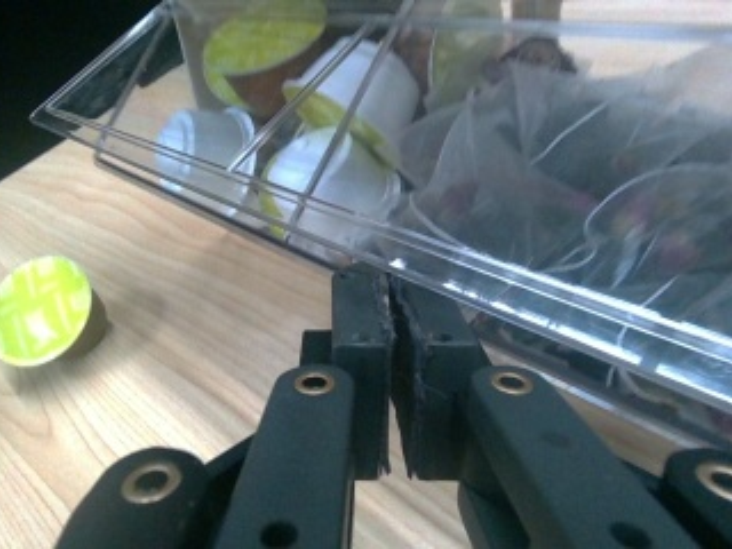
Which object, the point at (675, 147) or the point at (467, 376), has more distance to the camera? The point at (675, 147).
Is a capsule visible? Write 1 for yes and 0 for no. 1
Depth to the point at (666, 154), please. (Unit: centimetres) 13.8 cm.
